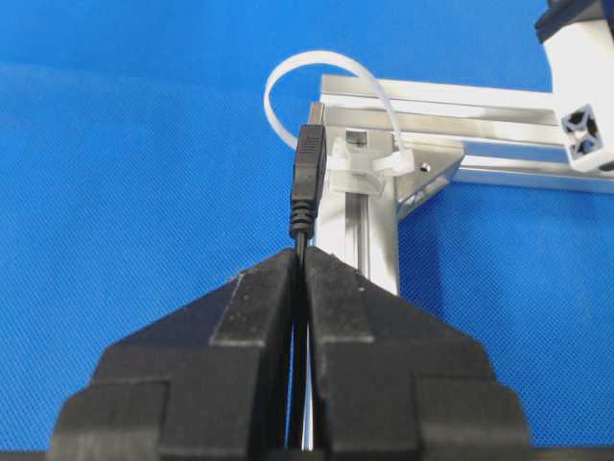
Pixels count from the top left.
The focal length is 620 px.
(1) Work out how much farther the surface at (579, 278) lies from the camera than the surface at (344, 297) does. Measure in mm. Digits only.
Solution: 128
(2) What distance is there between the surface at (164, 141) and the surface at (344, 297)? Measure in mm. Digits only.
Solution: 180
(3) Determine the distance from the surface at (96, 149) to the surface at (371, 204). Measure in mm. Digits only.
Solution: 124
